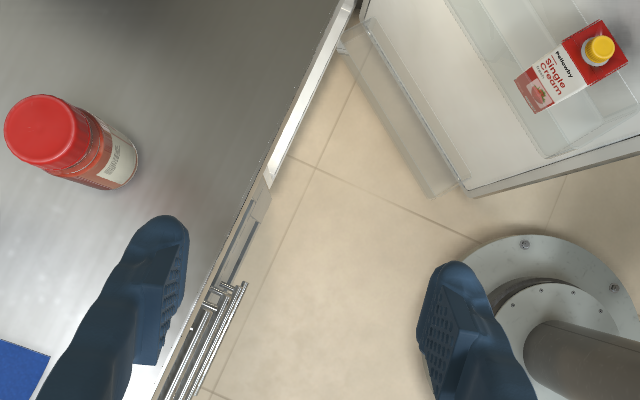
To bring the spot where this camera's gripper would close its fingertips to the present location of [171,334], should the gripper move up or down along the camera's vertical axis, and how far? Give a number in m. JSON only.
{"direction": "down", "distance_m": 0.066}

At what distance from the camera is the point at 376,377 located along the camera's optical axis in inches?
49.56

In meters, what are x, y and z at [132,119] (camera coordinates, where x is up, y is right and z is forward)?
(0.059, -0.137, 0.375)

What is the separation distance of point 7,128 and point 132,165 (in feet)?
0.314

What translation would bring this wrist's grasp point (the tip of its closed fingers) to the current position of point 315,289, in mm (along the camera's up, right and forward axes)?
(-193, -7, 1097)

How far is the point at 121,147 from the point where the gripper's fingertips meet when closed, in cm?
21.1

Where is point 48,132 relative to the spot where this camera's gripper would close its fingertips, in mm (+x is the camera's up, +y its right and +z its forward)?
(64, -138, 95)

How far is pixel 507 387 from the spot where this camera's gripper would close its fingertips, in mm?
74

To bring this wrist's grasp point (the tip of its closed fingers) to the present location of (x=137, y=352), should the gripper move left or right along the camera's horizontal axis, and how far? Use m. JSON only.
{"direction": "left", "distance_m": 0.044}

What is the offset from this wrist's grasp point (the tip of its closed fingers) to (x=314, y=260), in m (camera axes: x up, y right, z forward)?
(-0.122, -0.009, 1.103)

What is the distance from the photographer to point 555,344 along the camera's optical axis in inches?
40.54

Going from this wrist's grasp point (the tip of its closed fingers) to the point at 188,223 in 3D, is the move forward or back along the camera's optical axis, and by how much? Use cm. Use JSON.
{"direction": "forward", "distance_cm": 19.6}

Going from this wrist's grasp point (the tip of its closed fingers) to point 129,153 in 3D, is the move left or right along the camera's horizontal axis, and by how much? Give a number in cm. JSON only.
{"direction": "left", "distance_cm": 12.5}

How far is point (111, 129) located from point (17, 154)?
0.217ft

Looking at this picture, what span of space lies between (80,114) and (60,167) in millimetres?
31

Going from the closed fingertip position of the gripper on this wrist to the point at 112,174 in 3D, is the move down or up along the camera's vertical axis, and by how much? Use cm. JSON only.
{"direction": "up", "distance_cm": 4.5}

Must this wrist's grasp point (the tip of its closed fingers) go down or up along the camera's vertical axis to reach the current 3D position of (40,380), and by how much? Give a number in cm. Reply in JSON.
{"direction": "down", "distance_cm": 9.6}

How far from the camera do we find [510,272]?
1.254m

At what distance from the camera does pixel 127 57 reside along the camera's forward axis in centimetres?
38.0

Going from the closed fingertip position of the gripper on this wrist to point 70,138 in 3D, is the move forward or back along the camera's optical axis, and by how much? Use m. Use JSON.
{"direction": "forward", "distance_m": 0.095}
